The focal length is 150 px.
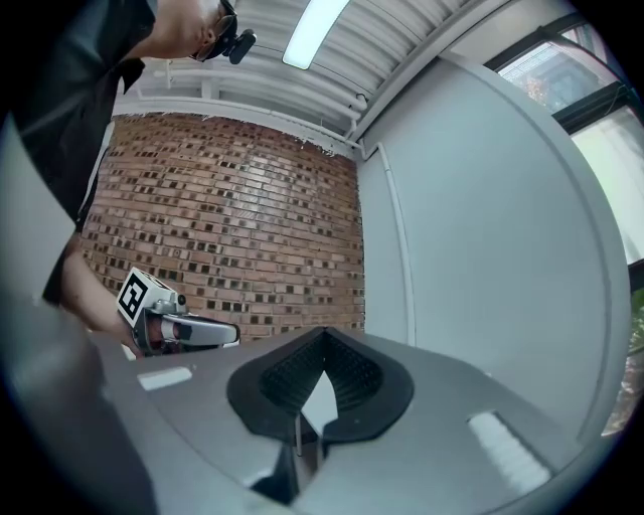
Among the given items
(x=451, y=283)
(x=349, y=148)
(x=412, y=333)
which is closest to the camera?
(x=451, y=283)

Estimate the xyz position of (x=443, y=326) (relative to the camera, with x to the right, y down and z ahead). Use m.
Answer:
(0.559, 0.342, 0.573)

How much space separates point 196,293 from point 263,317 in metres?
0.387

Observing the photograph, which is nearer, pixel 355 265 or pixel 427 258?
pixel 427 258

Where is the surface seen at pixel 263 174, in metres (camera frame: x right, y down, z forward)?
(-0.446, -0.575, 0.983)

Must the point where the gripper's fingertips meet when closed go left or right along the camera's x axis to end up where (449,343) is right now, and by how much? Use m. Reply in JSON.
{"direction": "right", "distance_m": 0.579}

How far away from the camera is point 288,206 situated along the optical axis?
1013 mm

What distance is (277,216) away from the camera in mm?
961

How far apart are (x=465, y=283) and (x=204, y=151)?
5.776ft

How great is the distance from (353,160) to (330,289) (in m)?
1.366

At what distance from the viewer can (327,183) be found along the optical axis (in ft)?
4.013

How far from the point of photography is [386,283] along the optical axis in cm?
94.7

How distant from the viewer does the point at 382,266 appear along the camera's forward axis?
1.005 m

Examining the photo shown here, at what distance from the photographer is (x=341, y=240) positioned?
1143mm

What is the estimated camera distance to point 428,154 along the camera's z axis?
2.412 ft

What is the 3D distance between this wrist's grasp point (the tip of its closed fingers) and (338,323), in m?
0.967

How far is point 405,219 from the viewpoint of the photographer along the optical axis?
0.880 meters

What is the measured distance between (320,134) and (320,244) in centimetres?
125.3

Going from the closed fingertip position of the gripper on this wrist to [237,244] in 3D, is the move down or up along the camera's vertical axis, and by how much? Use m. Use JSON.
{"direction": "up", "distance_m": 0.106}

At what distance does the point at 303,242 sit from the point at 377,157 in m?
1.008

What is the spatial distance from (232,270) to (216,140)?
1035 millimetres

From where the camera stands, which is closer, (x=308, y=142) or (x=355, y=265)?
(x=355, y=265)

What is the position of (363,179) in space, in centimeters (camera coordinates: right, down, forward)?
(36.7, -70.6, 133.4)

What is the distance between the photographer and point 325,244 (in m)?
1.070

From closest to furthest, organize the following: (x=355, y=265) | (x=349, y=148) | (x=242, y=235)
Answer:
(x=242, y=235) < (x=355, y=265) < (x=349, y=148)

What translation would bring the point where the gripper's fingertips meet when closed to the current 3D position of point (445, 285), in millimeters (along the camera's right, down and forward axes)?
(580, 96, 502)
